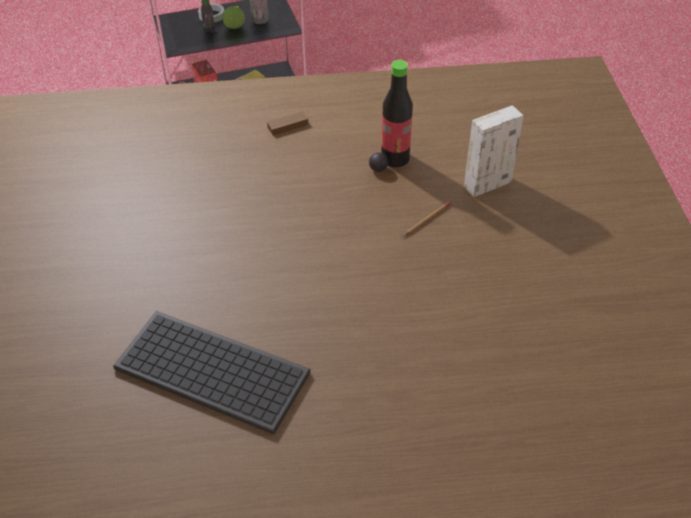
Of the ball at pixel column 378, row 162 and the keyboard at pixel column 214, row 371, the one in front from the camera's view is the keyboard.
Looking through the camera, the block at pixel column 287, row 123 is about 6 ft away.
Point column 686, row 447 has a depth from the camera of 4 ft.
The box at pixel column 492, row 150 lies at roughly 5 ft from the camera.
